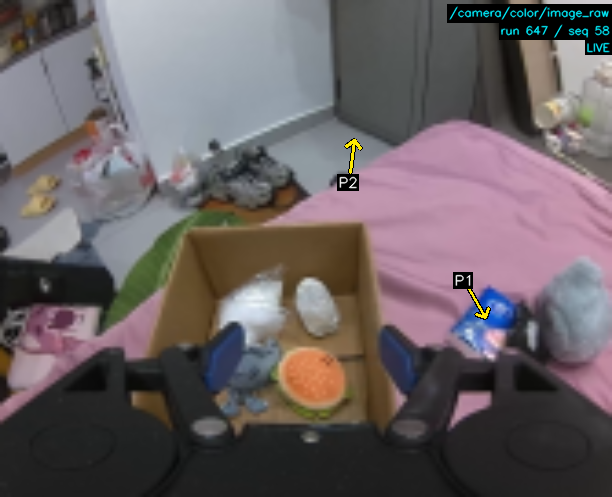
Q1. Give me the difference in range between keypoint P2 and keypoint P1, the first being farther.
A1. Something like 1216 millimetres.

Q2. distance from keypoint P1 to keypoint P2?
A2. Approximately 1340 millimetres.

